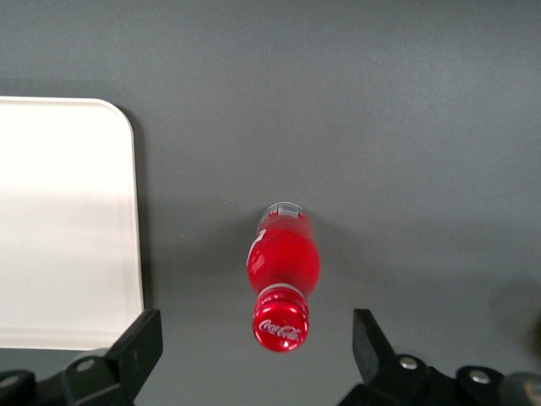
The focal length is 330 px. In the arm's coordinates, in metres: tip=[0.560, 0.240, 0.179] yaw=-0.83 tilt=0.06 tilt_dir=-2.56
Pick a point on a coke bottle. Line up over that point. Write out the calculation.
Coke bottle: at (282, 270)
Where the gripper would land: (260, 271)
Error right in the image ≈ 0.015 m
Error up in the image ≈ 0.001 m
Image right, in the arm's axes = (cos(yaw), sin(yaw)) = (cos(-0.83), sin(-0.83)) = (0.675, -0.738)
Image up, in the arm's axes = (-sin(yaw), cos(yaw)) = (0.738, 0.675)
Move = error right × image right + error up × image up = 0.015 × (0.675, -0.738) + 0.001 × (0.738, 0.675) = (0.011, -0.010) m
Target = tip + move = (0.560, 0.240) + (0.011, -0.010) = (0.571, 0.230) m
Length of the move = √(0.011² + (-0.010)²) = 0.015 m
Already lined up (within 0.02 m)? 0.015 < 0.02, so yes
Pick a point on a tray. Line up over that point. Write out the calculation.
Tray: at (63, 220)
Where the gripper would land: (260, 271)
Error right in the image ≈ -0.207 m
Error up in the image ≈ 0.008 m
Image right, in the arm's axes = (cos(yaw), sin(yaw)) = (cos(-0.83), sin(-0.83)) = (0.675, -0.738)
Image up, in the arm's axes = (-sin(yaw), cos(yaw)) = (0.738, 0.675)
Move = error right × image right + error up × image up = -0.207 × (0.675, -0.738) + 0.008 × (0.738, 0.675) = (-0.134, 0.158) m
Target = tip + move = (0.560, 0.240) + (-0.134, 0.158) = (0.426, 0.398) m
Length of the move = √((-0.134)² + 0.158²) = 0.207 m
Already lined up (within 0.02 m)? 0.207 ≥ 0.02, so no
